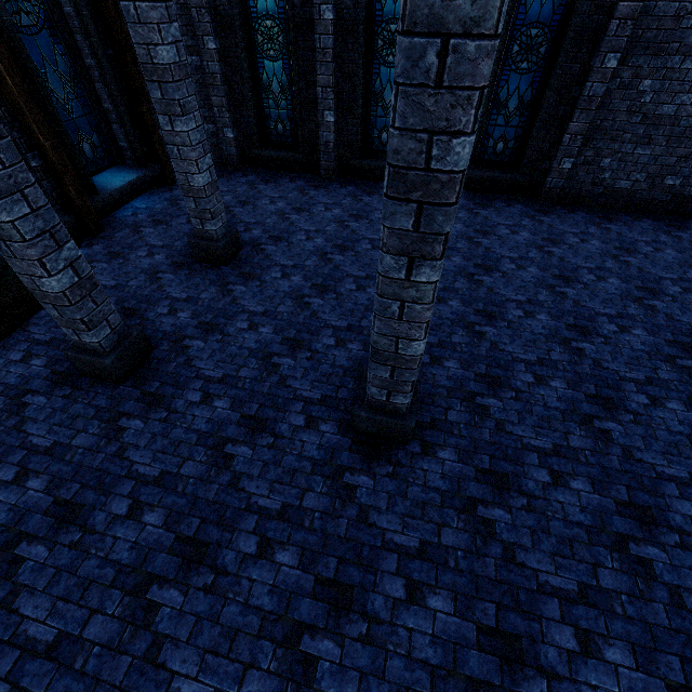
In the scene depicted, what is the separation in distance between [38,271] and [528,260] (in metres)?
7.99

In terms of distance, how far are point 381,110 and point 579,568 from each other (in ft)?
33.2

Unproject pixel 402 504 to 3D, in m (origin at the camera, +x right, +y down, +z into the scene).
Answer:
(0.62, 1.74, 3.80)

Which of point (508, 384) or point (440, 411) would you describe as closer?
point (440, 411)

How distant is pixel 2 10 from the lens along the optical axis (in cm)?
561

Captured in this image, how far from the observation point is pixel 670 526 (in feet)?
12.1

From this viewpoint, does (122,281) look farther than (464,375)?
Yes

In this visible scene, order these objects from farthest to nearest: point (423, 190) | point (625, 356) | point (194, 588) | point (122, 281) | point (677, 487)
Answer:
point (122, 281) > point (625, 356) > point (677, 487) > point (194, 588) > point (423, 190)

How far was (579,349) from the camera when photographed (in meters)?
5.46

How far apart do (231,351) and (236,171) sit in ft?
25.0

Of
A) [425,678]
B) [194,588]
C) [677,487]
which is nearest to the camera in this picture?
[425,678]

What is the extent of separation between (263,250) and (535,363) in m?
5.62

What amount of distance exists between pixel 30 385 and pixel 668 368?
9.30m

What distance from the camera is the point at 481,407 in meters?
4.69

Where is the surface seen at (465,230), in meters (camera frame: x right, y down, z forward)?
(2.79, -2.69, 8.08)

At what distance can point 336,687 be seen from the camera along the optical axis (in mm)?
2807

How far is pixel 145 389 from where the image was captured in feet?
15.9

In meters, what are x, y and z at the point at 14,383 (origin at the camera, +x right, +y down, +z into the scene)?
(-4.69, 0.53, 4.89)

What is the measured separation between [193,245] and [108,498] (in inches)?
185

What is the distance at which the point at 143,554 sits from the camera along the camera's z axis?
3447mm

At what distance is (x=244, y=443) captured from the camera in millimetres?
4285

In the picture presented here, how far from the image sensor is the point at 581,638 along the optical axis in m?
3.03

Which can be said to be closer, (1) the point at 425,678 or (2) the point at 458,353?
(1) the point at 425,678
